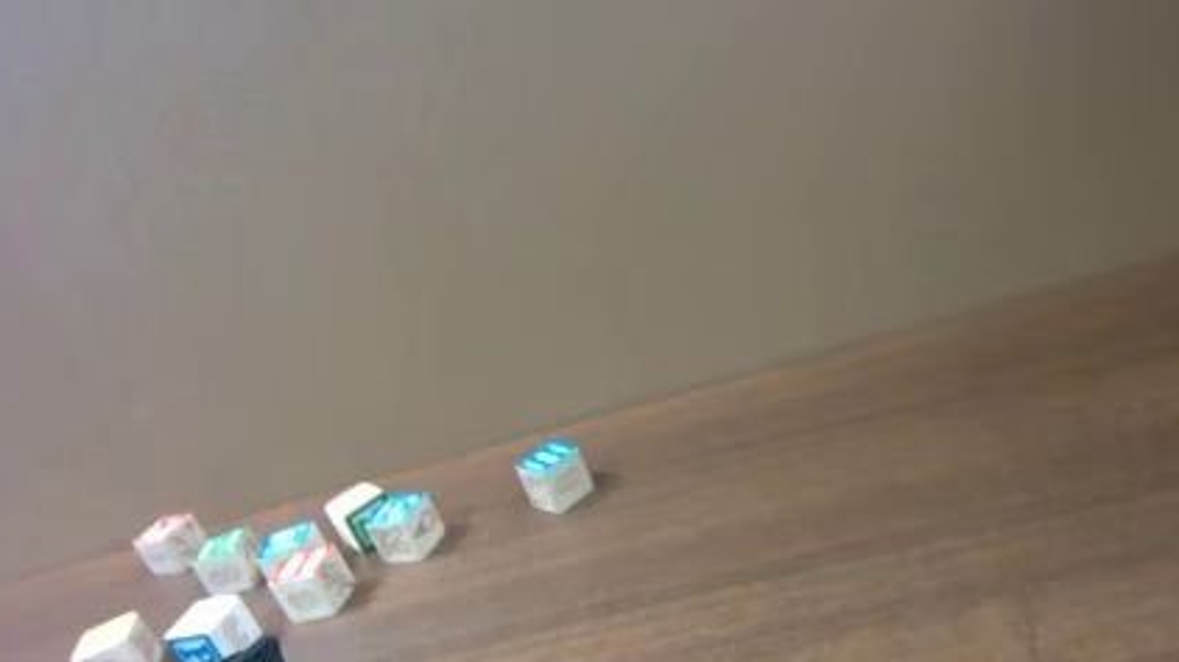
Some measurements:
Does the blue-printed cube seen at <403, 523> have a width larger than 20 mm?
Yes.

